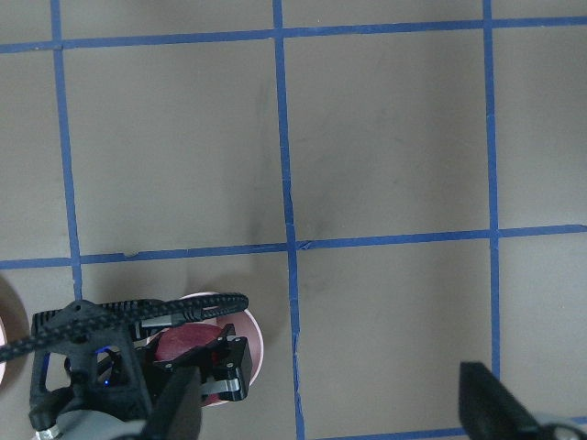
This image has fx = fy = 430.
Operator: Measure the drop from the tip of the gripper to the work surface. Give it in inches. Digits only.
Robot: 13.0
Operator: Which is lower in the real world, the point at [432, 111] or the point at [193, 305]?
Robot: point at [432, 111]
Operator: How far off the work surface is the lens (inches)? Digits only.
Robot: 19.1
